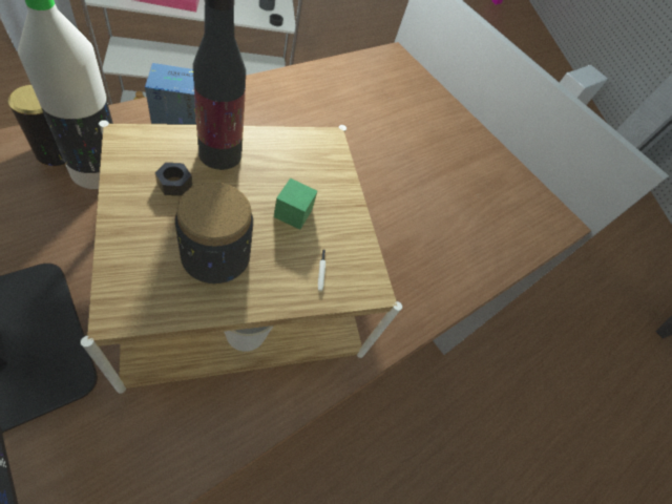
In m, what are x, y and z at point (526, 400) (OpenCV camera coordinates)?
(0.701, 0.547, 1.592)

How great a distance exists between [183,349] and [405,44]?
99.9 cm

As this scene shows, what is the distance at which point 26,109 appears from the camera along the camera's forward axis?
65.2 cm

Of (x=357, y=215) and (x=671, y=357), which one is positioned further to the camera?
(x=671, y=357)

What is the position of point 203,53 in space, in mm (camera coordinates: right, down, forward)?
(-143, -215, 467)

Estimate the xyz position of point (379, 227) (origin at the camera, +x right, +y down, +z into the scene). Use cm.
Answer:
(8.4, -4.8, 83.7)

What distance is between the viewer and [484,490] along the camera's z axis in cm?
139.1

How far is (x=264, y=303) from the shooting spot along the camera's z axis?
504 mm

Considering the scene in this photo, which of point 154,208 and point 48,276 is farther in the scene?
point 48,276

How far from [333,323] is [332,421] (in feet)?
2.747

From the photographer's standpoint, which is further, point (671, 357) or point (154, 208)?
point (671, 357)

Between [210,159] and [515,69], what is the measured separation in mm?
740

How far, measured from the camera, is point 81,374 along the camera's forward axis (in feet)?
1.895

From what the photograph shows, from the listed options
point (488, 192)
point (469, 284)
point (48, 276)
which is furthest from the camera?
point (488, 192)

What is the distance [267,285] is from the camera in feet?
1.698

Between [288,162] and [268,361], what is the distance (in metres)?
0.293

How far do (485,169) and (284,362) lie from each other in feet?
2.151

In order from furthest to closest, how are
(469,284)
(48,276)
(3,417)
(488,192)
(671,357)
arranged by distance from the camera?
(671,357), (488,192), (469,284), (48,276), (3,417)

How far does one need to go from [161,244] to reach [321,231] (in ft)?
0.657

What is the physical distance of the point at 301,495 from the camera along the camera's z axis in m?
1.273

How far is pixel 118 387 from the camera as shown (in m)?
0.564

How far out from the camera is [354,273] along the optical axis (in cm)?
55.3

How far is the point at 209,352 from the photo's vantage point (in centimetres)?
62.3
